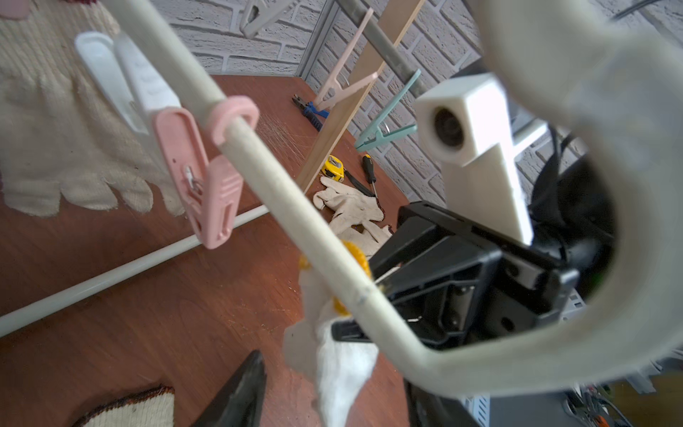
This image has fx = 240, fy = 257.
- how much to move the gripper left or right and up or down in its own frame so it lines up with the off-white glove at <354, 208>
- right by 3.8 cm; down by 11.9 cm
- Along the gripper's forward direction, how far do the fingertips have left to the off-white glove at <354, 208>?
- 39.9 cm
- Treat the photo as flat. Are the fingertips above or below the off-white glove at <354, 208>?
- below
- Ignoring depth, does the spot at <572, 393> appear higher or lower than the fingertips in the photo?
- lower
